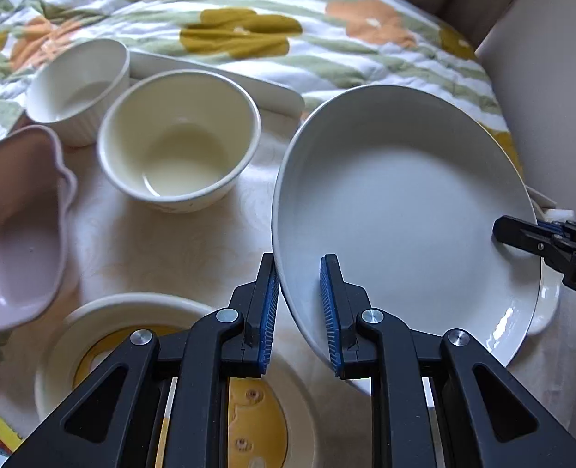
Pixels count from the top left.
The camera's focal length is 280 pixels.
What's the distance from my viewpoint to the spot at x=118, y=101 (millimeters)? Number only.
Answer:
168
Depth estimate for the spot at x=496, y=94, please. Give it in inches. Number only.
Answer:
31.1
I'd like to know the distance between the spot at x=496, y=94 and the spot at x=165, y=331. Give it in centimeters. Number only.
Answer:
123.0
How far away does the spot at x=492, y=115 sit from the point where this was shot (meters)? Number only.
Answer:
0.628
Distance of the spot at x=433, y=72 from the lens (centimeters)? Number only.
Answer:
63.6
